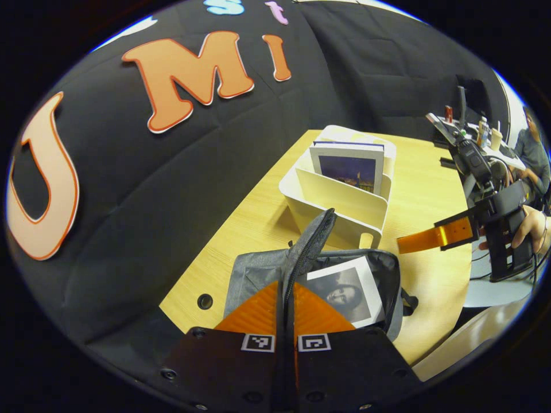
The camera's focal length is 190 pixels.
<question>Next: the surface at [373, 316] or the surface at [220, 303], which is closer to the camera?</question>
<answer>The surface at [373, 316].</answer>
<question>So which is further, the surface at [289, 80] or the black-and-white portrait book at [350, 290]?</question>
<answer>The surface at [289, 80].</answer>
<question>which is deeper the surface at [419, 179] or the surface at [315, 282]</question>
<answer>The surface at [419, 179].</answer>
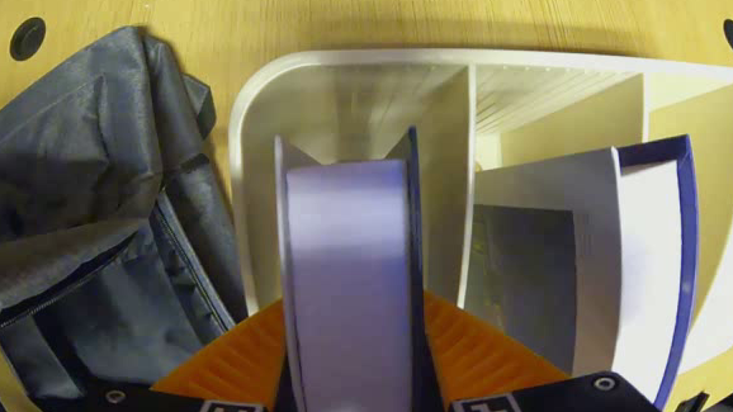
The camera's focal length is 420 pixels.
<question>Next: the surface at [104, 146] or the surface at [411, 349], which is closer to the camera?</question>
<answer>The surface at [411, 349].</answer>
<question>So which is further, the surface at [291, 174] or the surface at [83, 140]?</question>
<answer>The surface at [83, 140].</answer>
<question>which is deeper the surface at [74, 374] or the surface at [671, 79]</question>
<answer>The surface at [74, 374].</answer>
